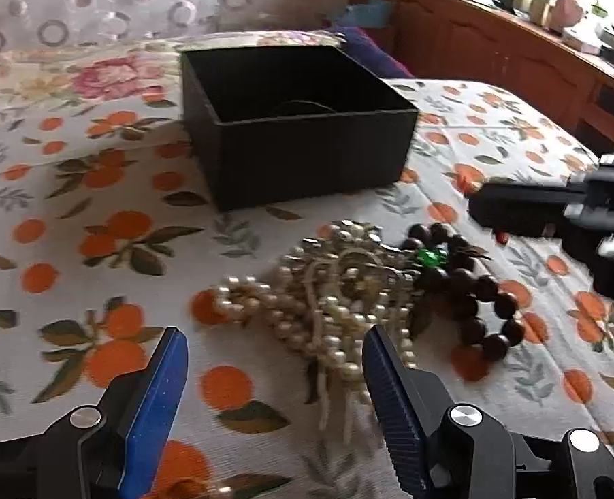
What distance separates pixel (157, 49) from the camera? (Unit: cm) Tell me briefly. Pixel (157, 49) is at a depth of 113.2 cm.
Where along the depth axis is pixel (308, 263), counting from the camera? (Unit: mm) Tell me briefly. The estimated depth of pixel (308, 263) from the camera is 188 mm.
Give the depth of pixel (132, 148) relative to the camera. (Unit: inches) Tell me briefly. Pixel (132, 148) lies at roughly 10.8 in from the camera.
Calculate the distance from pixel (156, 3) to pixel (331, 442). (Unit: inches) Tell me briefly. Between pixel (156, 3) and pixel (331, 442), the distance is 83.7 in.
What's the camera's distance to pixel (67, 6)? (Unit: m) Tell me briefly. Pixel (67, 6) sits 1.487 m from the camera.
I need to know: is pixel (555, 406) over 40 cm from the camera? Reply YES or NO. NO
